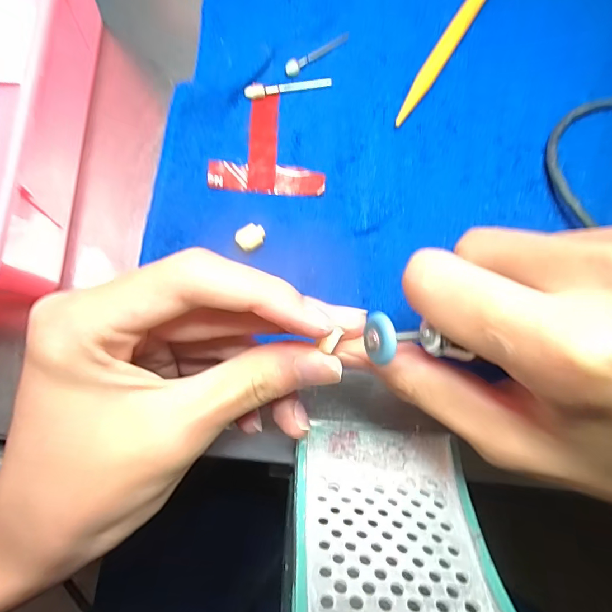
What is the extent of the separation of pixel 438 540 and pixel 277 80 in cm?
22.9

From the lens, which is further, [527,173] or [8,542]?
[527,173]

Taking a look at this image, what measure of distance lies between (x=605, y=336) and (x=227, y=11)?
0.798ft

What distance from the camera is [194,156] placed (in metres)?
0.218

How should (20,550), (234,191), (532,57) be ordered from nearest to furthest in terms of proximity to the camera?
(20,550) < (234,191) < (532,57)

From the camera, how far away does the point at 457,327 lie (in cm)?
11.6

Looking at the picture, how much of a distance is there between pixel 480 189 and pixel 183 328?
17.0 centimetres

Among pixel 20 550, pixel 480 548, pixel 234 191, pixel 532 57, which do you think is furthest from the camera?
pixel 532 57

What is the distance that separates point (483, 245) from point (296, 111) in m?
0.137

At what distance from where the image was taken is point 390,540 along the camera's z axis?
164 mm

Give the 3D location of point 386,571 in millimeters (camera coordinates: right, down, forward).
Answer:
(29, 96, 154)

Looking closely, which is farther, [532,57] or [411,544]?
[532,57]

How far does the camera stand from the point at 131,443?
0.133m

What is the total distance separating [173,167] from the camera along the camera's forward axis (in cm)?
21.5

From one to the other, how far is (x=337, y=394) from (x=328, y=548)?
68 millimetres

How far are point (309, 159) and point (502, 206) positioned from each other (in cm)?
10.4

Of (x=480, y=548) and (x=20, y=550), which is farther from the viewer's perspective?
(x=480, y=548)

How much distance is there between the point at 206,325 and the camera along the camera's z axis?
0.484ft

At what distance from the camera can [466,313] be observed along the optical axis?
114 millimetres

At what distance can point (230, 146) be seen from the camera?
221 mm

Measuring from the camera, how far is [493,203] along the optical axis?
224 mm

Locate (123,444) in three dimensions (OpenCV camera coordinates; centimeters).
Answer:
(-5.7, 4.3, 13.2)

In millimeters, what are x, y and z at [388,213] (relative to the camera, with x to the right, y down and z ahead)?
(42, -47, 218)
